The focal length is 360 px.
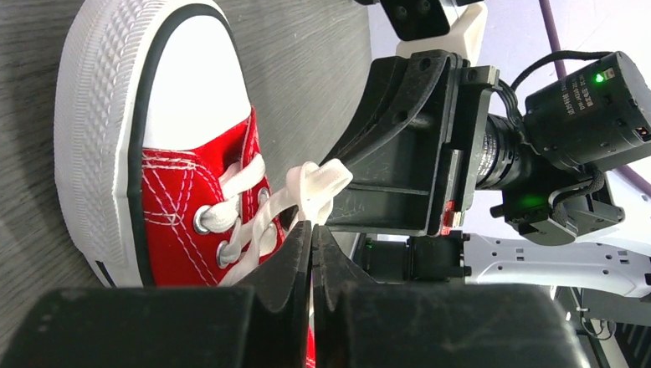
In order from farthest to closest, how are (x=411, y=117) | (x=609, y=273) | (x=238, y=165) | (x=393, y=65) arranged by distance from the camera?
(x=609, y=273)
(x=393, y=65)
(x=411, y=117)
(x=238, y=165)

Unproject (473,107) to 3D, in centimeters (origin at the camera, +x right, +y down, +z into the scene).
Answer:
(7.8, -4.1, 19.4)

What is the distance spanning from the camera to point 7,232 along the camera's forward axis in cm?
10.0

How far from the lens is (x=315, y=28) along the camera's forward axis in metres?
0.358

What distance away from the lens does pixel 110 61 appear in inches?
3.77

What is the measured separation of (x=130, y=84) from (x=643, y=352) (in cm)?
210.4

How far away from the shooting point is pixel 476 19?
0.210 m

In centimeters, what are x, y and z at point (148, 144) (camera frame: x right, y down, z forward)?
(-5.1, -1.2, 10.3)

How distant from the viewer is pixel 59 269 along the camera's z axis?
4.50 inches

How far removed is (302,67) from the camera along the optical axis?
1.064 ft

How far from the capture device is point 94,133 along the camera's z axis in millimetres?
98

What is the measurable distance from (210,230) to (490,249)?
0.440 meters

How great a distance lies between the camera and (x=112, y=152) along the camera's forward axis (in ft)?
0.321

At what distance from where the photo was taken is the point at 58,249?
0.114m

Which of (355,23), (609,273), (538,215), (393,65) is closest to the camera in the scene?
(393,65)

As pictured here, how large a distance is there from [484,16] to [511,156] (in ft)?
0.297

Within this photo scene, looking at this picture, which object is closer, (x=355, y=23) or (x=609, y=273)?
(x=609, y=273)

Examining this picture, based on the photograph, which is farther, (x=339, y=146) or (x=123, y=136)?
(x=339, y=146)

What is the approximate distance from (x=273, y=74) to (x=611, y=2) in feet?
1.946

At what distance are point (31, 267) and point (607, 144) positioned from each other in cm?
28.0

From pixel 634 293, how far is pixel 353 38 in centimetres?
46.7

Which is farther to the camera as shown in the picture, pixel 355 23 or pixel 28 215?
pixel 355 23

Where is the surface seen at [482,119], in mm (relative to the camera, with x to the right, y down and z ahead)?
(85, -35, 197)
